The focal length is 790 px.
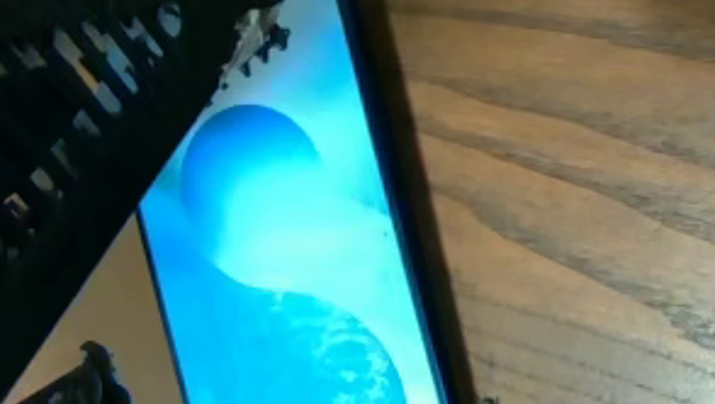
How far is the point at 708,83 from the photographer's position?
0.126 m

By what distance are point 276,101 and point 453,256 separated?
6.0cm

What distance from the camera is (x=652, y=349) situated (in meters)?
0.146

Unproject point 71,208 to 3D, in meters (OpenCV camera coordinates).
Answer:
(-0.042, 0.000, 0.127)

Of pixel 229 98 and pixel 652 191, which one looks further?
pixel 229 98

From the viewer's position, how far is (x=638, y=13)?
133 millimetres

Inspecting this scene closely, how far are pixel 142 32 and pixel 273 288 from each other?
96mm

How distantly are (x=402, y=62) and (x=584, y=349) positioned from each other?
0.076 m

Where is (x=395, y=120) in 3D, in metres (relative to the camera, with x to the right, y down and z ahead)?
(0.009, -0.019, 0.189)

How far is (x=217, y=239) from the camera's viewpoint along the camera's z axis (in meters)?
0.233

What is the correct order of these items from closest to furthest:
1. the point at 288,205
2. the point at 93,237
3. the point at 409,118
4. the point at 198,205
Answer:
the point at 93,237, the point at 409,118, the point at 288,205, the point at 198,205

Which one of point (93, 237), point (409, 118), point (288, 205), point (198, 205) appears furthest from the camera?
point (198, 205)

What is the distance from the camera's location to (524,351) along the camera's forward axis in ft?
0.562

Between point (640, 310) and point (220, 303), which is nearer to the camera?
point (640, 310)

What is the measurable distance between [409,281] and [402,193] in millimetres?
20

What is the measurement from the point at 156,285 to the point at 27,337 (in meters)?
0.140

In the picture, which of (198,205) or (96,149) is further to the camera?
(198,205)

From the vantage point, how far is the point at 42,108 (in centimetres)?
12.7

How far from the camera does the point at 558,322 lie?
16.2cm

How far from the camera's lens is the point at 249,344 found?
0.766 ft

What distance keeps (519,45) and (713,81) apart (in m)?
0.043

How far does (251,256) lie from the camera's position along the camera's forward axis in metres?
0.224

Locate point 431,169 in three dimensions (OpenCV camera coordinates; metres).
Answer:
(0.017, -0.008, 0.182)
